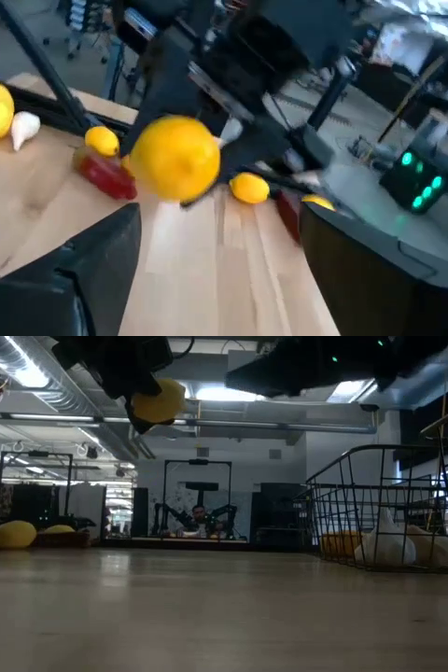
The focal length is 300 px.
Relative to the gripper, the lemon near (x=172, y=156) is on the left.
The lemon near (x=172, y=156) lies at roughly 0.176 metres from the camera.
